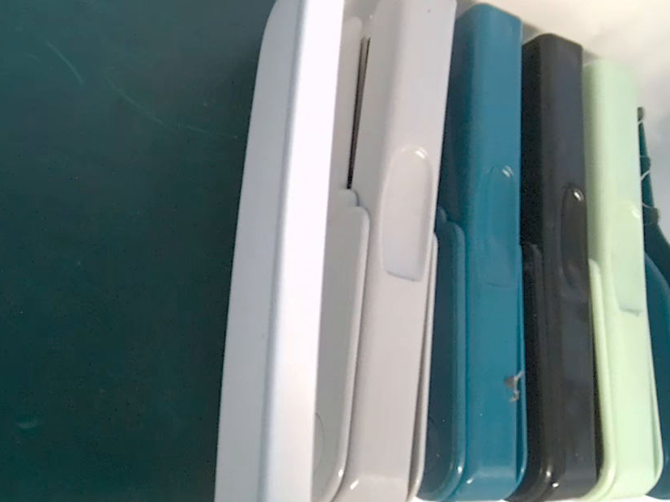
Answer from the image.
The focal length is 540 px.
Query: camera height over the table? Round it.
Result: It's 0.15 m up.
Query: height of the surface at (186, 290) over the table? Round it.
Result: Its height is 0.00 m.
